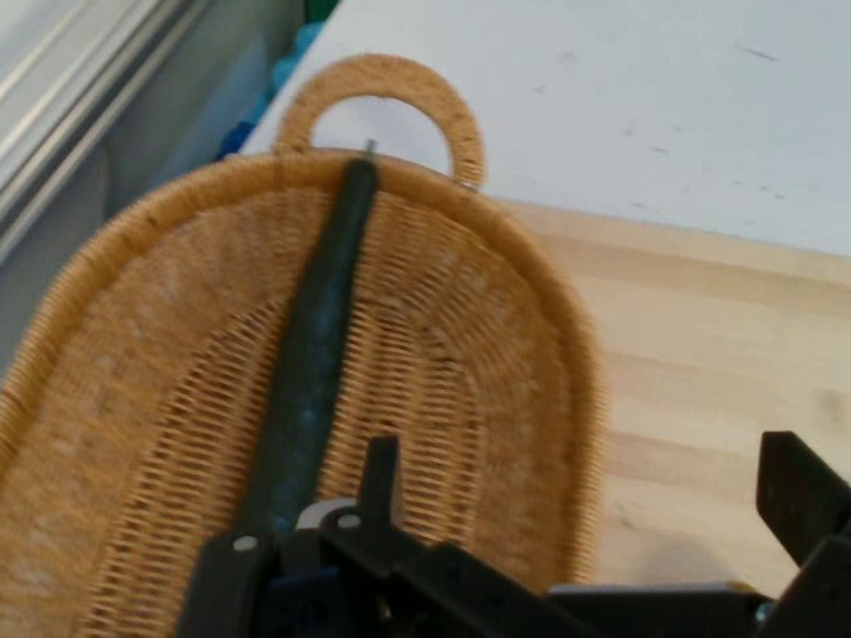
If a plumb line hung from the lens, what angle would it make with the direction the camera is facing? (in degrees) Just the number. 28
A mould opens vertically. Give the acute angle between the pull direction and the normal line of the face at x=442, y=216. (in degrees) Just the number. 78
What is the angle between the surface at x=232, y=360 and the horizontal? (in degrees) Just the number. 6
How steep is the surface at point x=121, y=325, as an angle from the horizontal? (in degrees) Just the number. 62
